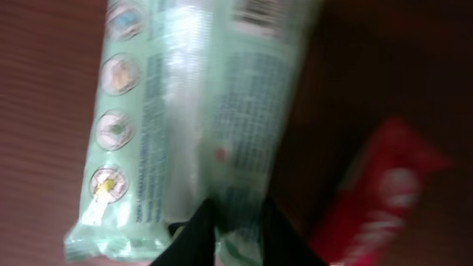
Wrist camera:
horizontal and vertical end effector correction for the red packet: right by 2.0 inches / down by 0.0 inches
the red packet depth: 3.6 inches
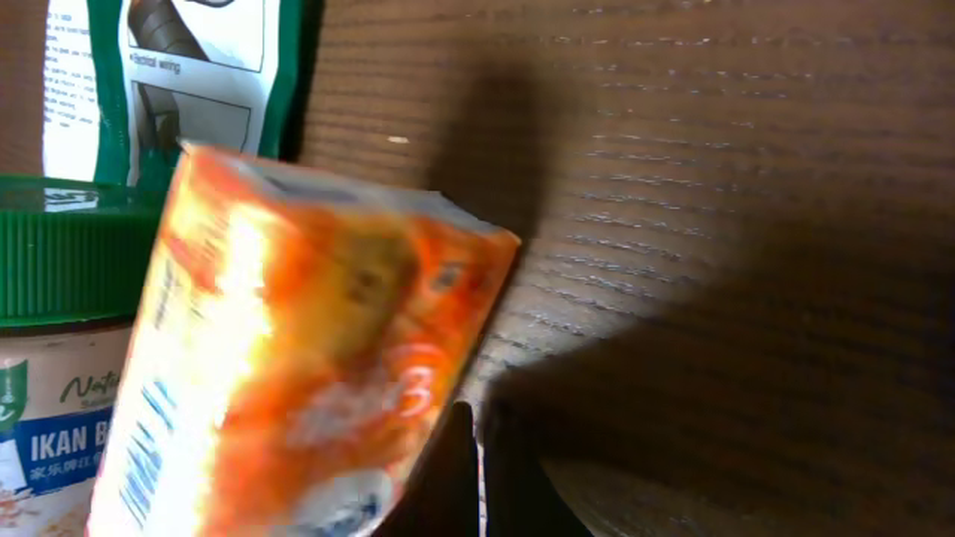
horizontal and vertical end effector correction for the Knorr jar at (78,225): left by 3.0 inches / up by 1.6 inches
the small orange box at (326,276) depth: 2.5 inches
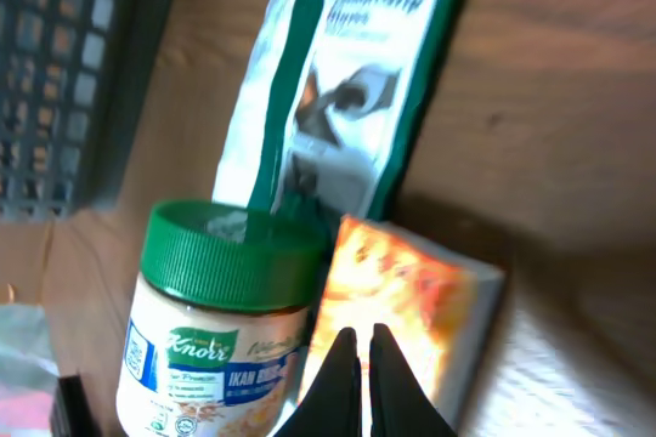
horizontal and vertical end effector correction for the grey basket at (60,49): left by 10.0 inches / up by 2.5 inches
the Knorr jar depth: 5.0 inches
